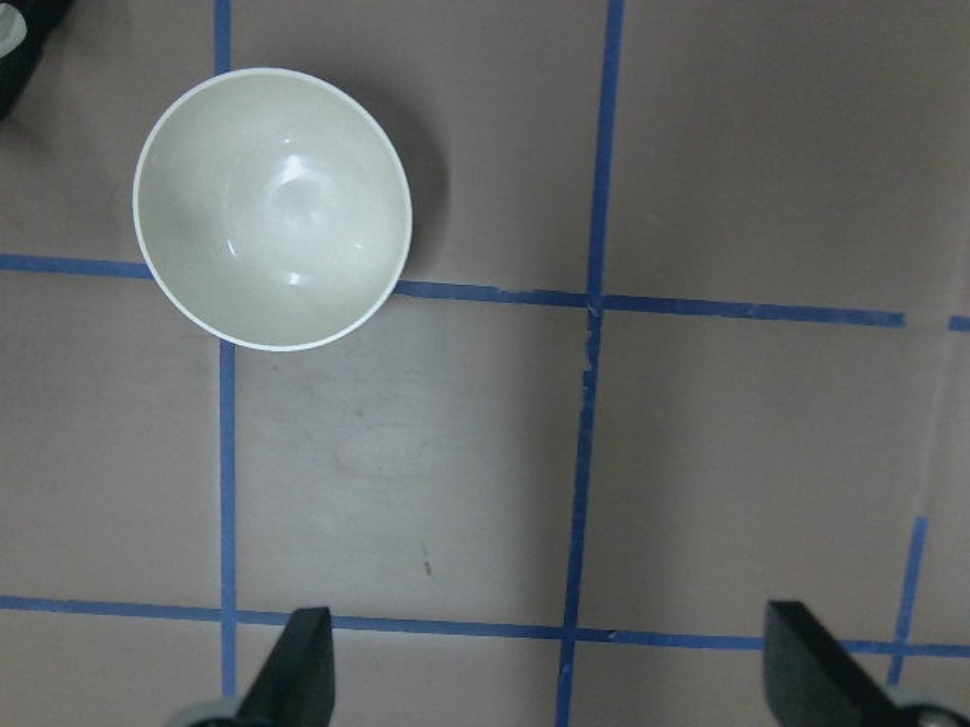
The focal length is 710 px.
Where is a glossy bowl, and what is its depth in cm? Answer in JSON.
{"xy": [273, 208], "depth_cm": 44.4}
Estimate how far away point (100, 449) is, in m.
0.48
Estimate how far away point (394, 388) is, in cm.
47.3
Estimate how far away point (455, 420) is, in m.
0.48
